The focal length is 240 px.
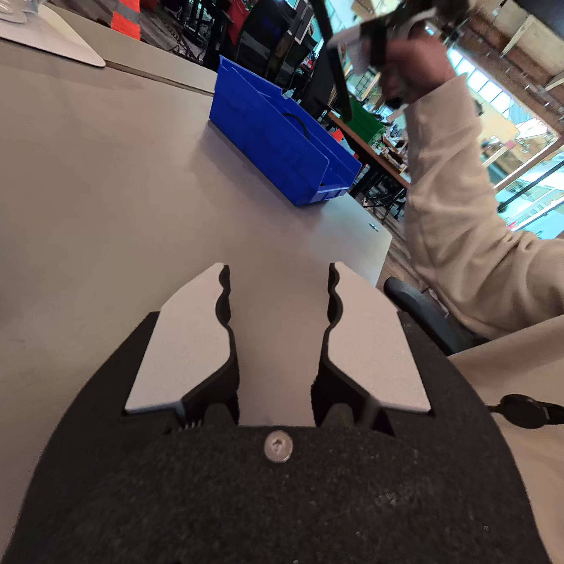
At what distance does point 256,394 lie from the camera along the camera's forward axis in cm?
19.3

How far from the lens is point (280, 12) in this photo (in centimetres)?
219.6

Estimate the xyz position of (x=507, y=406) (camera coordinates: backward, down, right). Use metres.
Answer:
(-0.238, 0.125, 0.227)

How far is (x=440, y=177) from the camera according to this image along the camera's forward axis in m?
0.38

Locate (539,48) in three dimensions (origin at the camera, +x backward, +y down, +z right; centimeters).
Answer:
(-422.0, -417.2, 459.7)

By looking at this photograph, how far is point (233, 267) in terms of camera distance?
267 mm

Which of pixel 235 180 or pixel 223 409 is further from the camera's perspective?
pixel 235 180

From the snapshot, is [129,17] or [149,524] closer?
[149,524]

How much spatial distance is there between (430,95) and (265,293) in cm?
38.8

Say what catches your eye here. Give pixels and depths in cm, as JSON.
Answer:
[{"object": "blue bin", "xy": [274, 137], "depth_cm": 42.0}, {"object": "grey table", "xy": [107, 213], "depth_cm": 21.9}, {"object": "black bar", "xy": [338, 82], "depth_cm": 39.8}, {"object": "chair armrest", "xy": [427, 314], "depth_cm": 43.0}, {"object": "cream sleeve", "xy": [451, 213], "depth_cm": 37.4}]

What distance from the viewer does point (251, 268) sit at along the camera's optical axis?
0.926 feet

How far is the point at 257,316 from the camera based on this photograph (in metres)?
0.24

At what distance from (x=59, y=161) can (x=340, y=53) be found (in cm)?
42.2

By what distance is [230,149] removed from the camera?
0.46 metres

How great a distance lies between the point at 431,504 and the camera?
0.136 feet

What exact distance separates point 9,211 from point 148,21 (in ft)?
15.23

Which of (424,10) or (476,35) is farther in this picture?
(476,35)

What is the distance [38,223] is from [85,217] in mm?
31
